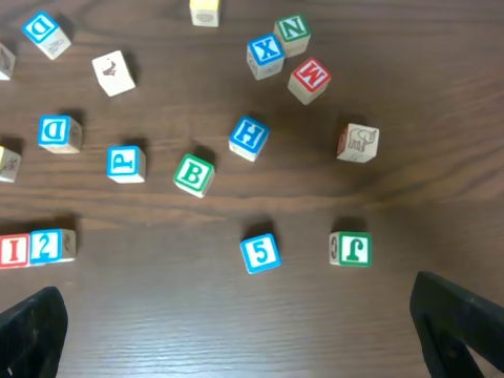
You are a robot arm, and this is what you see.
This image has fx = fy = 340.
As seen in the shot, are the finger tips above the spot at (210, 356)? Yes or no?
yes

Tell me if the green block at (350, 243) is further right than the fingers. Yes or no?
yes

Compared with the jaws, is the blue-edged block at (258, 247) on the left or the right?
right

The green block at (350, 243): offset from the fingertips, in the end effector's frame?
right 10.9 centimeters, down 10.4 centimeters, forward 19.1 centimeters

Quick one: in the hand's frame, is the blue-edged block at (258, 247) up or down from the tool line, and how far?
down 10.7 centimeters

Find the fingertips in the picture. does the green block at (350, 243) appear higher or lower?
higher

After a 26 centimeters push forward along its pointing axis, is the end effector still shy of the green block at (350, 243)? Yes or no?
no

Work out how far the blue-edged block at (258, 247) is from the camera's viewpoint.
~31.1 centimeters

